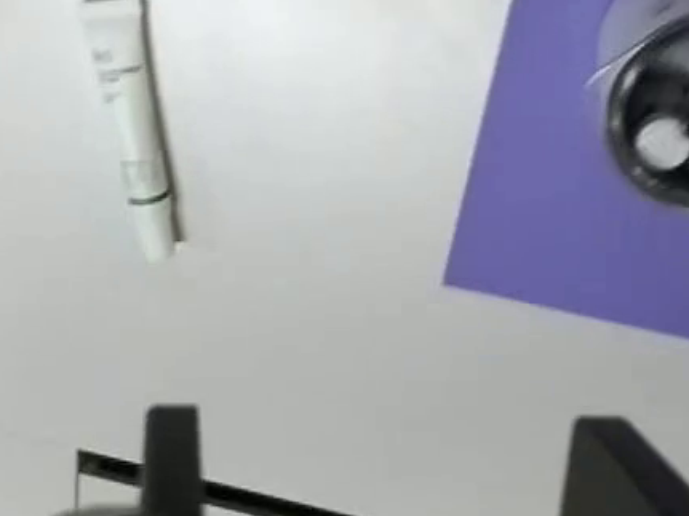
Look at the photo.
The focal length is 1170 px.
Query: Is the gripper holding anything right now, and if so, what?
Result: No, nothing
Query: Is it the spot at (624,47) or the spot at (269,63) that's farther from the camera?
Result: spot at (269,63)
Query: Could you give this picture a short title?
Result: White tube and purple sheet
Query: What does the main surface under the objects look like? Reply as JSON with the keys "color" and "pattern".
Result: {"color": "white", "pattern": "plain"}
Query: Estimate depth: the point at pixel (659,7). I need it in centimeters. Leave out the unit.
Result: 49.2
